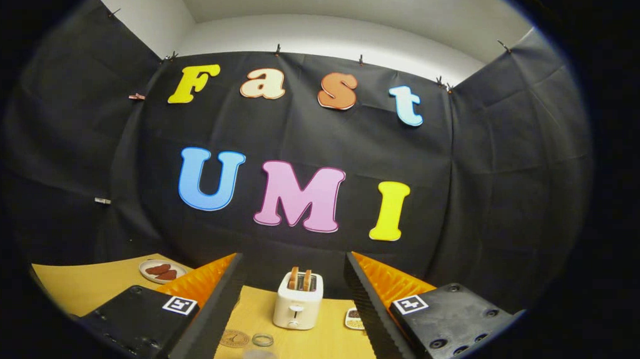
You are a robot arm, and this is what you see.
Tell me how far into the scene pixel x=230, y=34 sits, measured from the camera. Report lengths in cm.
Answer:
105 cm
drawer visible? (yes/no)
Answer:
no
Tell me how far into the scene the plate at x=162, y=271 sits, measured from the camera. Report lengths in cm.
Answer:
55 cm
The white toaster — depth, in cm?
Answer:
41 cm
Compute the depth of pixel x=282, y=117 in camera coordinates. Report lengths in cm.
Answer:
86 cm
